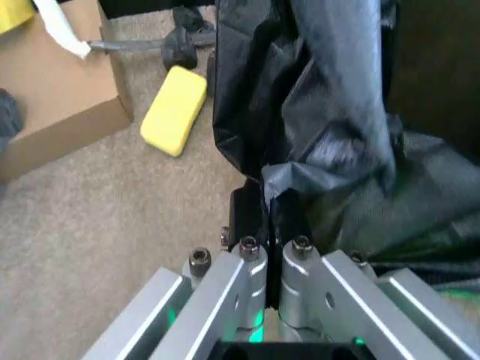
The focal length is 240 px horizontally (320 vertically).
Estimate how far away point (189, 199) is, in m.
0.376
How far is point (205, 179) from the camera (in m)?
0.386
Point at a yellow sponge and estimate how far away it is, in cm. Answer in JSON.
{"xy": [177, 104], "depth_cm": 39.3}
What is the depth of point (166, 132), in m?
0.380
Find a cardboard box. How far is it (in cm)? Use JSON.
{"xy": [72, 99], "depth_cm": 36.0}
